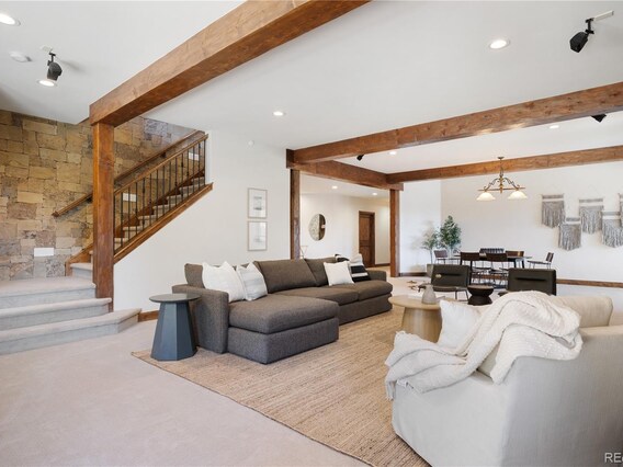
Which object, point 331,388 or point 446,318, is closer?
point 446,318

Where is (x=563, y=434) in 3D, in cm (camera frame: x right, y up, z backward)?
(104, -83, -150)

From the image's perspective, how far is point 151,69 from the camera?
3638 millimetres

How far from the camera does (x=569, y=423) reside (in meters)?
1.50

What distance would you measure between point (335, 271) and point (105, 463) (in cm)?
377

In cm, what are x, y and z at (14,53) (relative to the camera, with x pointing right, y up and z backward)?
(-273, 166, -353)

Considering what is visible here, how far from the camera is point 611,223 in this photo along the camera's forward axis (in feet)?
27.5

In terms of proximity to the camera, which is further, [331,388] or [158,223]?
[158,223]

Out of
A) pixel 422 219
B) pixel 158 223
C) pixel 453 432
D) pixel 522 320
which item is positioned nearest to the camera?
pixel 522 320

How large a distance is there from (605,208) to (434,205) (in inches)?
164

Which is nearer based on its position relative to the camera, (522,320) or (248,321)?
(522,320)

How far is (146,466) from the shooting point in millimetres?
1927

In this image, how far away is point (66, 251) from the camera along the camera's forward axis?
228 inches

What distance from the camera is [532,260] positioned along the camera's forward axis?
30.2ft

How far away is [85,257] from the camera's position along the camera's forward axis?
595cm

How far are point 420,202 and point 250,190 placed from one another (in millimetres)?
6233

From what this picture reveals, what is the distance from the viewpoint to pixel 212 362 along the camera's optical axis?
345 cm

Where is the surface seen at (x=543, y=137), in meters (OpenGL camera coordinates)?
(3.82, 1.58, -5.99)

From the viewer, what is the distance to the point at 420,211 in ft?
36.0

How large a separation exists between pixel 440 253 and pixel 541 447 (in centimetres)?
887

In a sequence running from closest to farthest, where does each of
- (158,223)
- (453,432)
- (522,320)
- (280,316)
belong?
(522,320) → (453,432) → (280,316) → (158,223)

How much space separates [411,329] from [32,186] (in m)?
5.55

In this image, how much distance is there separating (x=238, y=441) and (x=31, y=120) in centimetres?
566
